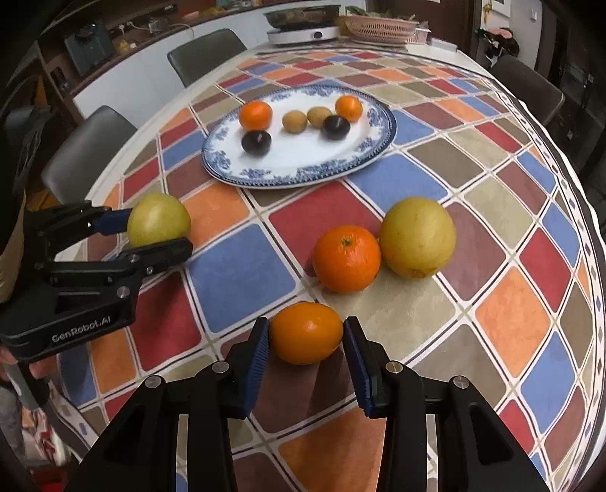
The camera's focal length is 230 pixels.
Input: Is the small orange at column 345, row 258's width under 1 inch? Reply YES or NO.
Output: NO
Input: What is the true 3D distance from the big yellow-green fruit at column 417, row 238 to the blue-and-white plate at column 302, row 159? Answer in a sentence.
Output: The distance separating the big yellow-green fruit at column 417, row 238 and the blue-and-white plate at column 302, row 159 is roughly 5.4 inches.
